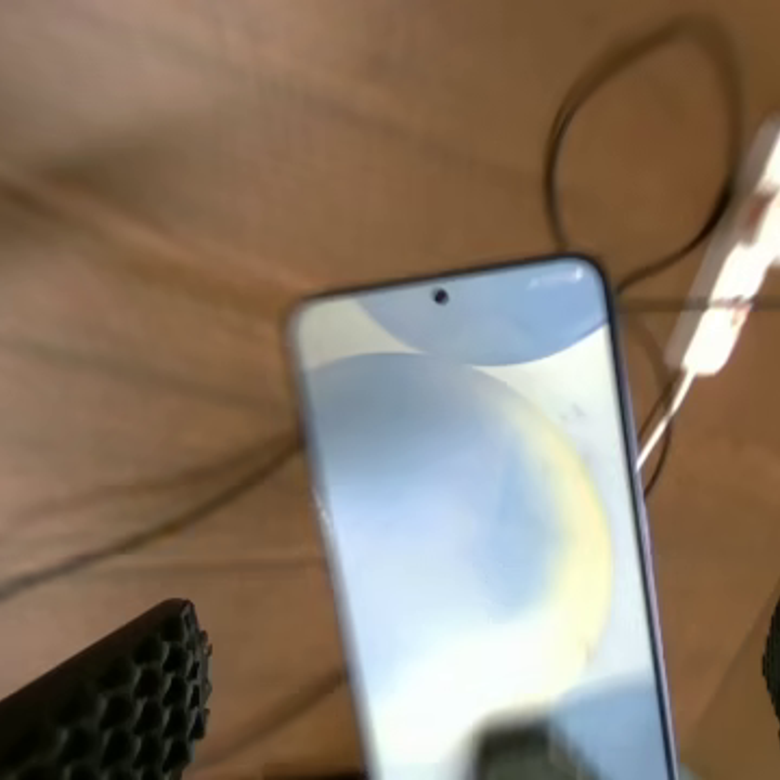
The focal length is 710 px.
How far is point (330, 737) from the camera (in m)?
0.547
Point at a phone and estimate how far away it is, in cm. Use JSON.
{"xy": [460, 365], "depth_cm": 16.0}
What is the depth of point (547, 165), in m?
0.452
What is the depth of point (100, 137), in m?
0.310
